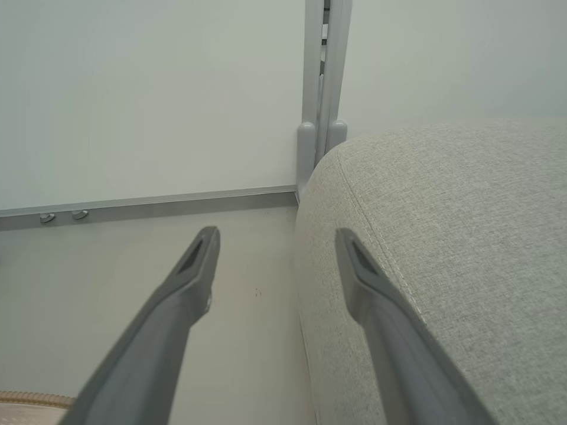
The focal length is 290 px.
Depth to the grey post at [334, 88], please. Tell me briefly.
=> About 555 mm.
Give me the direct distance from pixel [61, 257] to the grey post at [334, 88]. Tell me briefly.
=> Just about 673 mm.
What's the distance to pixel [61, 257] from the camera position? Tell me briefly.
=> About 599 mm from the camera.
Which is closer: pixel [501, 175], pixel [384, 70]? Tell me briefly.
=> Pixel [501, 175] is nearer the lens.
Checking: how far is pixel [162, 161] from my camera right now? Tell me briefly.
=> 598 mm from the camera.
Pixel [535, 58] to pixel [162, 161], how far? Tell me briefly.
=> Estimated: 764 mm.
